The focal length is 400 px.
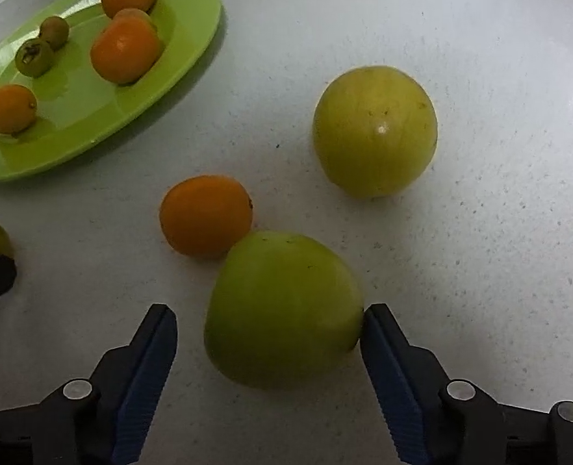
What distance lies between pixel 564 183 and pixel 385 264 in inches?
4.04

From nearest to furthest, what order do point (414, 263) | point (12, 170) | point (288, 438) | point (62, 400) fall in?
point (62, 400) < point (288, 438) < point (414, 263) < point (12, 170)

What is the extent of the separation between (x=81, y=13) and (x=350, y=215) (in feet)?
0.937

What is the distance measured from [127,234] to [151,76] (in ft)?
0.305

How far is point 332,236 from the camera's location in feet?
0.527

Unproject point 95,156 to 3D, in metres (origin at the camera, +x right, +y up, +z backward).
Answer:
(-0.104, 0.040, -0.198)

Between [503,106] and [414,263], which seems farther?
[503,106]

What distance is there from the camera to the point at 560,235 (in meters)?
0.148

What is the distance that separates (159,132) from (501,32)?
0.227 metres

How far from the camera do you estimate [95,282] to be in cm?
16.2

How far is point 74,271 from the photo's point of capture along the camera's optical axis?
166 mm

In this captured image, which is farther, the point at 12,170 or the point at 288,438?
the point at 12,170

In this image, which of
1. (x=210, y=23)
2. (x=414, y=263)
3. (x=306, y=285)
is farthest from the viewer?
(x=210, y=23)

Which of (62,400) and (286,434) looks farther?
(286,434)

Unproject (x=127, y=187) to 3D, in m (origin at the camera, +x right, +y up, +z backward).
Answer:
(-0.078, 0.022, -0.185)

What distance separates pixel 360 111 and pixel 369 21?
5.36 inches

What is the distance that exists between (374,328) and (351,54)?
16.9cm

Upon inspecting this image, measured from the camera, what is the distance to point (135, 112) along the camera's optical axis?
7.17 inches

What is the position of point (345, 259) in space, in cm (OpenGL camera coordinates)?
(2.3, -1.1, -15.6)

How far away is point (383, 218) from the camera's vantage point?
16.2 cm

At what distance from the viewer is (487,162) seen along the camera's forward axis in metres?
0.169

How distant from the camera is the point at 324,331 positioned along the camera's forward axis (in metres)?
0.104

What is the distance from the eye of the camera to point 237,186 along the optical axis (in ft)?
0.491
